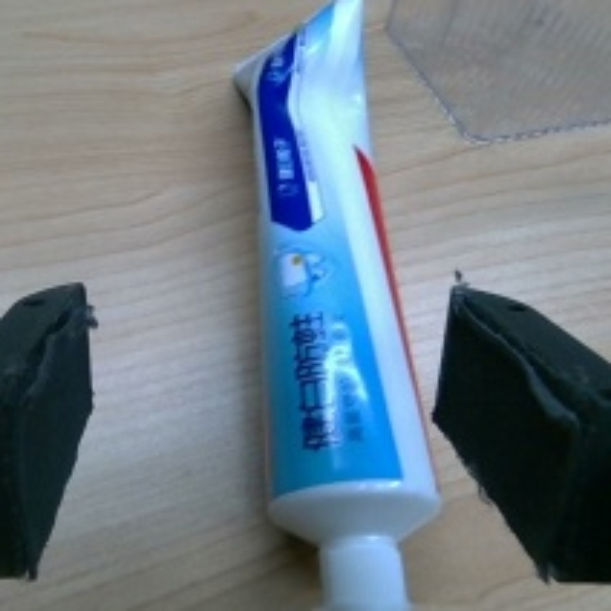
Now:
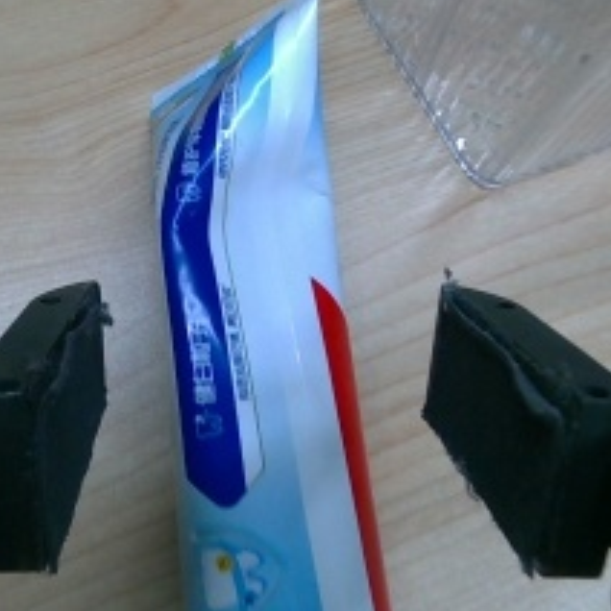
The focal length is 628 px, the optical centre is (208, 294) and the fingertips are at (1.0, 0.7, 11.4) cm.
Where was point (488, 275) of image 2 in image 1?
[475, 193]
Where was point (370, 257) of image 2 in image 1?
[391, 173]
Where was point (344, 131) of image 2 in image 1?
[373, 101]
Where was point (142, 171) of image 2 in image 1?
[228, 107]
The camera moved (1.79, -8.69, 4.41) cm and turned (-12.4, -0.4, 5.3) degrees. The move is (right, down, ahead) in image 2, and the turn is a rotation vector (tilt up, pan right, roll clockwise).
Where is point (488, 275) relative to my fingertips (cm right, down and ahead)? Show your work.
In image 1: (475, 193)
Lens distortion: small
With the camera's turn undone = (475, 193) rotated by (12.4, 0.4, -5.3) degrees = (480, 19)
Shift in y = 19 - 275 = -256 px
Pixels from centre = 19 - 294 = -275 px
Depth = (focal length · move down - pixels from centre · move ahead) / shift = (628 · (-8.69) - (-275) · 4.41) / (-256) = (-5457.32 - (-1212.75)) / (-256) = -4244.57 / (-256) = 16.6 cm
Right of the camera = (x - centre x) · depth / focal length = (488 - 208) · 16.6 / 628 = 7.4 cm
Down from the camera = (y - centre y) · depth / focal length = (275 - 294) · 16.6 / 628 = -0.5 cm
From the fingertips = (right, down, depth) - fingertips = (7.4, -0.5, 16.6) - (1.0, 0.7, 11.4) = (6.4, -1.2, 5.2) cm
Between the fingers? no
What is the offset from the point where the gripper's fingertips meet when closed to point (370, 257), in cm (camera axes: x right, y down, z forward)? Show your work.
In image 1: (391, 173)
Lens distortion: small
With the camera's turn undone = (391, 173) rotated by (12.4, 0.4, -5.3) degrees = (390, 5)
Shift in y = 5 - 257 = -252 px
Pixels from centre = 5 - 294 = -289 px
Depth = (focal length · move down - pixels from centre · move ahead) / shift = (628 · (-8.69) - (-289) · 4.41) / (-252) = (-5457.32 - (-1274.49)) / (-252) = -4182.83 / (-252) = 16.6 cm
Right of the camera = (x - centre x) · depth / focal length = (370 - 208) · 16.6 / 628 = 4.3 cm
Down from the camera = (y - centre y) · depth / focal length = (257 - 294) · 16.6 / 628 = -1.0 cm
From the fingertips = (right, down, depth) - fingertips = (4.3, -1.0, 16.6) - (1.0, 0.7, 11.4) = (3.3, -1.7, 5.2) cm
Between the fingers? no
